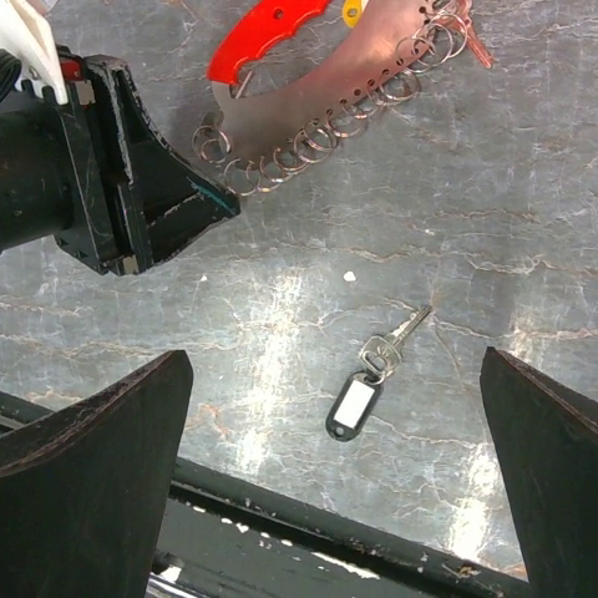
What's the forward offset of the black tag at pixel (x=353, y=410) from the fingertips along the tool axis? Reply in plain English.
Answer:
Still 7.7cm.
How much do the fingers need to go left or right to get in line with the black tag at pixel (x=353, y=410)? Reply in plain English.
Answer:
For the black tag at pixel (x=353, y=410): 1.0cm right.
